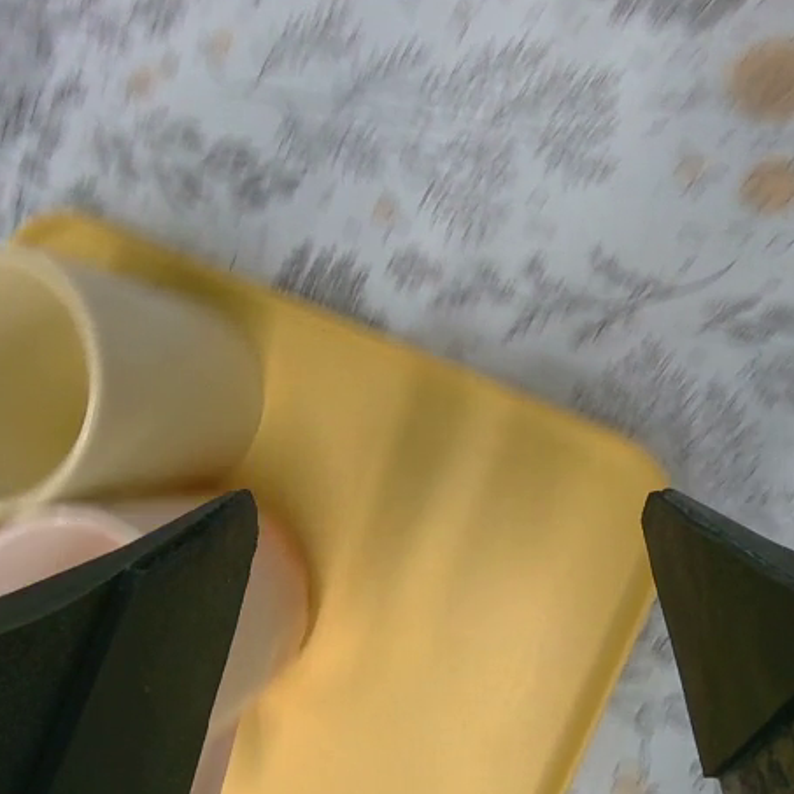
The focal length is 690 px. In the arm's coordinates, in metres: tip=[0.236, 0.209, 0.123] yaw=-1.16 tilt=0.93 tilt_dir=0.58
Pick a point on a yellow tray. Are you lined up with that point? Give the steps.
Yellow tray: at (465, 512)
Going straight down, the gripper lands at: (521, 481)
Offset right in the picture ≈ -0.022 m
Offset up in the picture ≈ -0.012 m
Picture right, in the arm's axes = (cos(yaw), sin(yaw)) = (cos(-1.16), sin(-1.16)) = (0.399, -0.917)
Picture up, in the arm's axes = (-sin(yaw), cos(yaw)) = (0.917, 0.399)
Move = offset right × picture right + offset up × picture up = -0.022 × (0.399, -0.917) + (-0.012) × (0.917, 0.399) = (-0.020, 0.015) m
Goal = tip + move = (0.236, 0.209) + (-0.020, 0.015) = (0.216, 0.224) m
Length of the move = √((-0.020)² + 0.015²) = 0.025 m
Lined up (within 0.02 m)? 0.025 ≥ 0.02, so no
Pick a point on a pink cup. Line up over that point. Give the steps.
Pink cup: at (55, 538)
Going straight down, the gripper lands at: (521, 481)
Offset right in the picture ≈ -0.129 m
Offset up in the picture ≈ -0.015 m
Picture right, in the arm's axes = (cos(yaw), sin(yaw)) = (cos(-1.16), sin(-1.16)) = (0.399, -0.917)
Picture up, in the arm's axes = (-sin(yaw), cos(yaw)) = (0.917, 0.399)
Move = offset right × picture right + offset up × picture up = -0.129 × (0.399, -0.917) + (-0.015) × (0.917, 0.399) = (-0.065, 0.112) m
Goal = tip + move = (0.236, 0.209) + (-0.065, 0.112) = (0.171, 0.321) m
Length of the move = √((-0.065)² + 0.112²) = 0.129 m
Lined up to begin with (within 0.02 m)? 0.129 ≥ 0.02, so no
